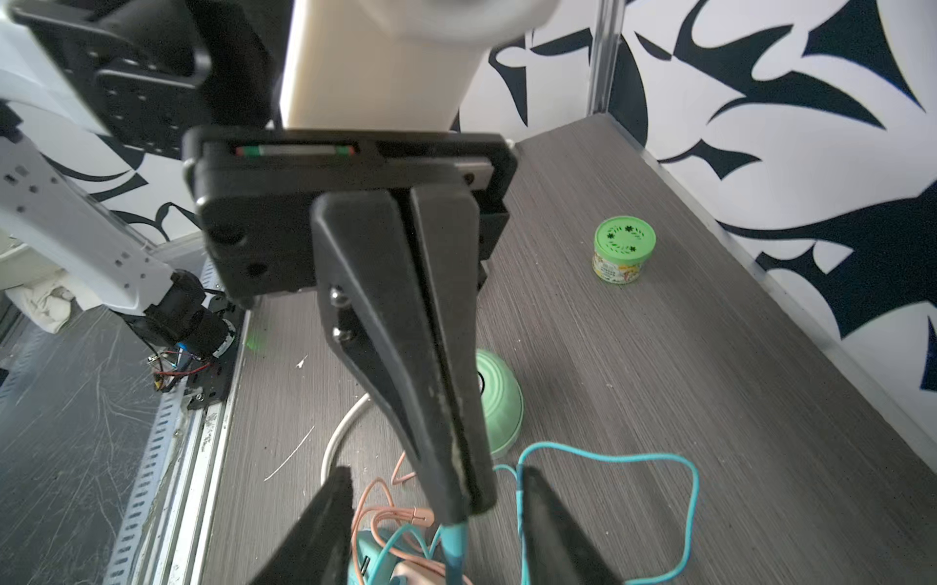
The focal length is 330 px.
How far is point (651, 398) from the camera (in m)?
0.354
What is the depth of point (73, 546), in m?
0.409
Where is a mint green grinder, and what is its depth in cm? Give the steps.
Pixel: (502, 399)
Endpoints: (494, 354), (510, 447)
Span in pixels = sqrt((510 - 494)^2 + (447 - 354)^2) = 94 px
True span ≈ 8.1 cm
Depth = focal length * true span / span in pixels = 330 * 8.1 / 94 = 28.4 cm
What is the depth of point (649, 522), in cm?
30.0
